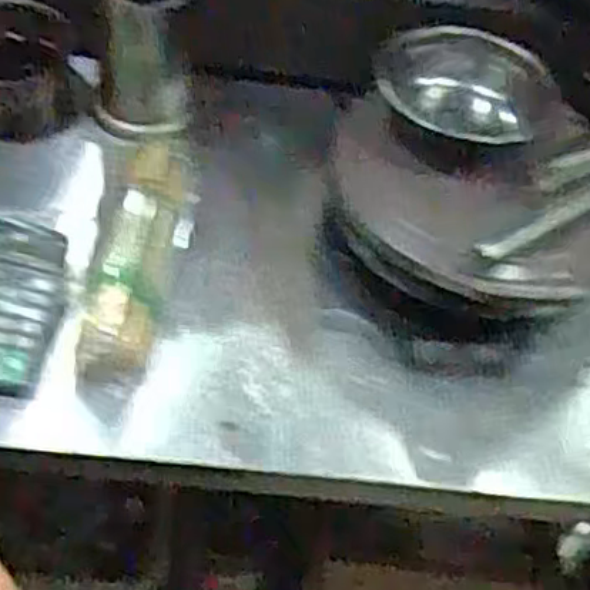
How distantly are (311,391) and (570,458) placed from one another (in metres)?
0.21

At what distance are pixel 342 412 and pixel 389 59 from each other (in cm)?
33.5

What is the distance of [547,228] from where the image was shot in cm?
74.6

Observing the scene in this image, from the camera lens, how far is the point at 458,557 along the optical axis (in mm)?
1120

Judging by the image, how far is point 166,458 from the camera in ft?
2.31

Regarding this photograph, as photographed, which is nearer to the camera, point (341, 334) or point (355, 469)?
point (355, 469)

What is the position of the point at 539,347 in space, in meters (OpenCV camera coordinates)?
(0.217, 0.046, 0.815)

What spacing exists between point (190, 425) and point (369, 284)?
0.20 meters

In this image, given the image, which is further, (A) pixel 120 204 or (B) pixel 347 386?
(A) pixel 120 204

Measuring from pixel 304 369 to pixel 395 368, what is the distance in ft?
0.26

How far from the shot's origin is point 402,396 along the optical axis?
2.500 ft

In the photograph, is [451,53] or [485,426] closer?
[485,426]

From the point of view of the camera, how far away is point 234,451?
714 millimetres

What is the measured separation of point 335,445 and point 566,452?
0.19 m

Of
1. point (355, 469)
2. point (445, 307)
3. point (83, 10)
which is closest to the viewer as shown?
point (355, 469)

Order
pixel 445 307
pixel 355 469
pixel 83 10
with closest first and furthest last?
1. pixel 355 469
2. pixel 445 307
3. pixel 83 10

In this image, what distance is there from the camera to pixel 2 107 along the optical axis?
91.3 centimetres

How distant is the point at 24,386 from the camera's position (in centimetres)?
71.7

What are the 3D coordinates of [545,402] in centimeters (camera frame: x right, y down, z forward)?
(21.1, 9.0, 77.6)

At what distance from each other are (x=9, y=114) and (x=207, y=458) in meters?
0.43

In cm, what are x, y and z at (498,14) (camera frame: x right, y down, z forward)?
(20.5, -28.2, 90.2)

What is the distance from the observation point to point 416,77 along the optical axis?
0.85 metres

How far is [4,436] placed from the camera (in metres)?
0.70
